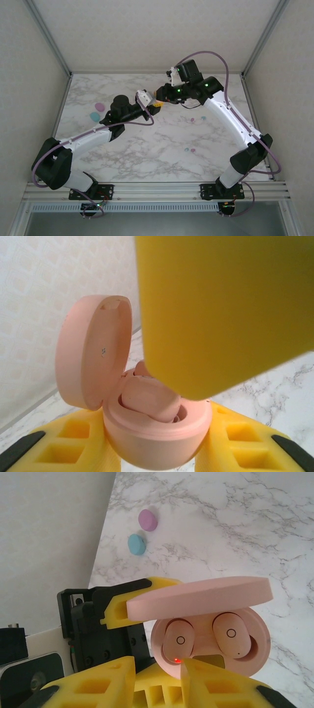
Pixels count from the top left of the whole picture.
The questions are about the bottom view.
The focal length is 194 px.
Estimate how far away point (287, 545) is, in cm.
31.4
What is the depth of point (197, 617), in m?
0.098
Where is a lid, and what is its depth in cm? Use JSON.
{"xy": [196, 597], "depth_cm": 6.5}
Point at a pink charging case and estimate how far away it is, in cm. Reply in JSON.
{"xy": [257, 644], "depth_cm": 8.9}
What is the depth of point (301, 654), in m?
0.292
